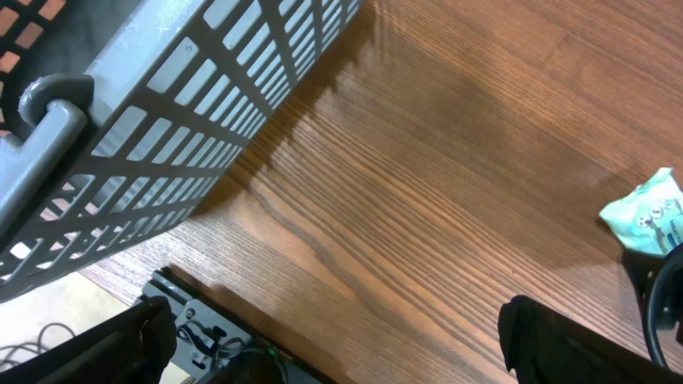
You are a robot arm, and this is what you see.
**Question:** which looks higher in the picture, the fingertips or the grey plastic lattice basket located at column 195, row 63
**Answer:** The grey plastic lattice basket located at column 195, row 63.

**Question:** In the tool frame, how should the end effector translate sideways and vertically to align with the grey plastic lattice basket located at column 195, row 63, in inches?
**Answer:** 2.6 in to the left, 2.2 in up.

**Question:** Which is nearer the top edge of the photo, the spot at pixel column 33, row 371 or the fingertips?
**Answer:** The fingertips.

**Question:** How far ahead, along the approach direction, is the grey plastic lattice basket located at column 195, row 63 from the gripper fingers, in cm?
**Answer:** 9.4 cm.

